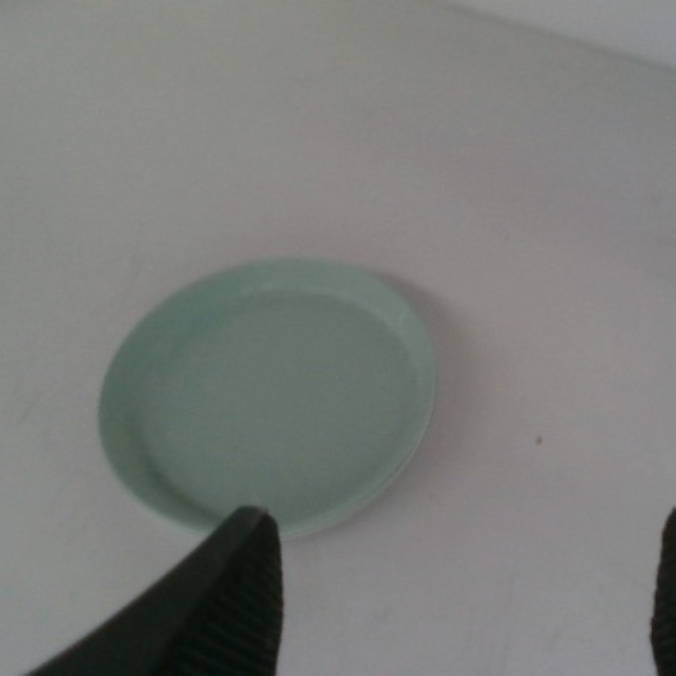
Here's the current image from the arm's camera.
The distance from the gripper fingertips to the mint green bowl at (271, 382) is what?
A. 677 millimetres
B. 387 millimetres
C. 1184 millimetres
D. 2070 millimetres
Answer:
B
